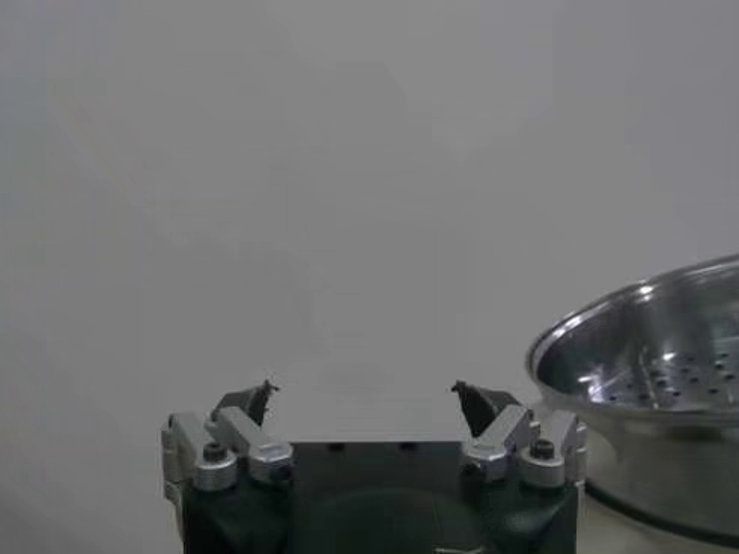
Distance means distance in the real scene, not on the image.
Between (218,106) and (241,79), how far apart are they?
4.1 cm

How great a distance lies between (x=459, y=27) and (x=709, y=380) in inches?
17.65

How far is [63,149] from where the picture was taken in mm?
554

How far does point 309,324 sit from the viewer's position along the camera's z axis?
60.1cm

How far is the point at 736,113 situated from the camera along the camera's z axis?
639mm

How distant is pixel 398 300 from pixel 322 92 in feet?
0.861

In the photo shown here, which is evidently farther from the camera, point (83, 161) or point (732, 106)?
point (732, 106)

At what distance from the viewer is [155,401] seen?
1.936 ft

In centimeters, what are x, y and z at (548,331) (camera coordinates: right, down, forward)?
(15.3, 4.7, 43.4)

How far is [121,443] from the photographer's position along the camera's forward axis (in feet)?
1.935

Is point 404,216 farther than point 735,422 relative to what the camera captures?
Yes

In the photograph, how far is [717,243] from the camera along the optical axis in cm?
65.0

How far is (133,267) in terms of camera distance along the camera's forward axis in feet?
1.883

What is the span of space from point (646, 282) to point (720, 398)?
11.9 centimetres

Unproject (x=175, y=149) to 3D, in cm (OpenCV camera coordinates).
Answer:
(-22.9, -14.9, 56.7)

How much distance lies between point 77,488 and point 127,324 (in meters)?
0.218

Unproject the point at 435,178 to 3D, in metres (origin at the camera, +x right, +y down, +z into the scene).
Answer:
(0.078, -0.118, 0.602)

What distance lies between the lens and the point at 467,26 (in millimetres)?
591

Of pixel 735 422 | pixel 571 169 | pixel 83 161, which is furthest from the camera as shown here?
pixel 571 169

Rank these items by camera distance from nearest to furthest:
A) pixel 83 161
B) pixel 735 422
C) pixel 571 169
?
pixel 735 422
pixel 83 161
pixel 571 169

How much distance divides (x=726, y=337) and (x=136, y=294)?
60.2 centimetres

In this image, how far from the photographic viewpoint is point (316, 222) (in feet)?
1.940

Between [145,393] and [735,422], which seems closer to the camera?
[735,422]
